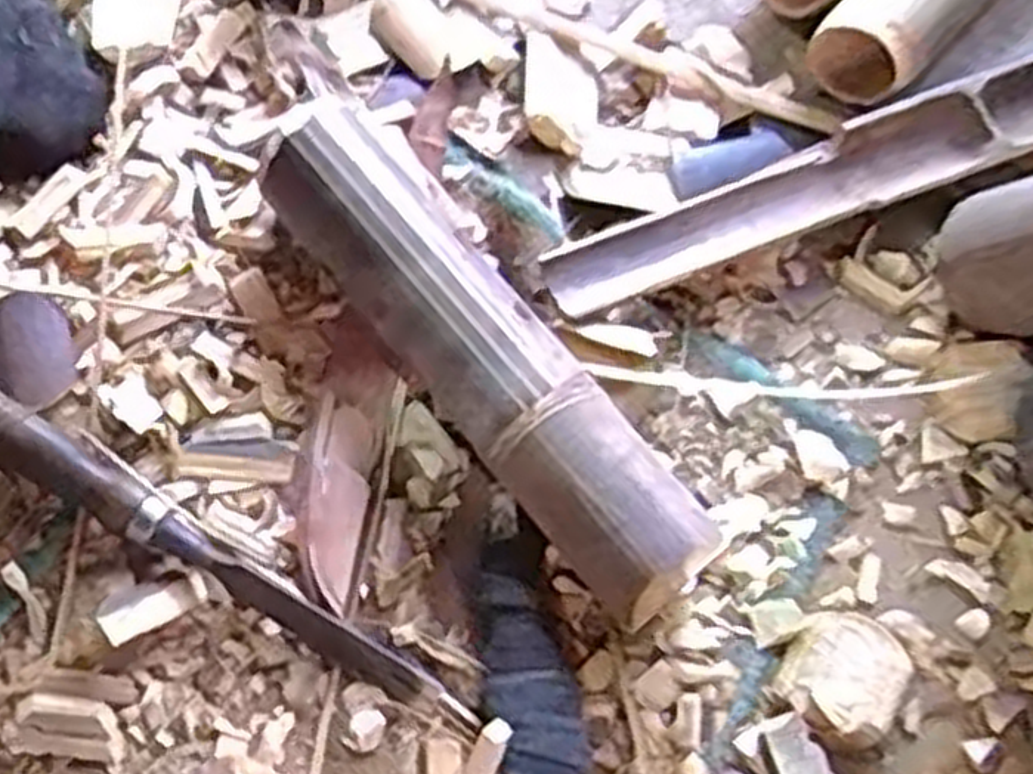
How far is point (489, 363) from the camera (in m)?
0.48
